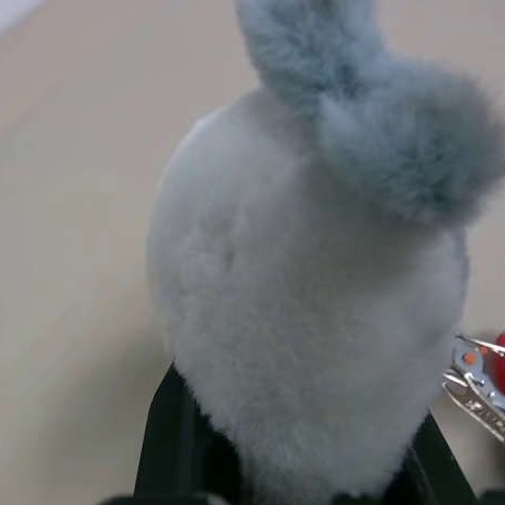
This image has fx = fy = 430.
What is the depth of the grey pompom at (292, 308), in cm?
6.1
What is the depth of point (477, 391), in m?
0.117
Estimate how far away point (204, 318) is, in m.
0.066
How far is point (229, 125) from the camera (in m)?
0.071
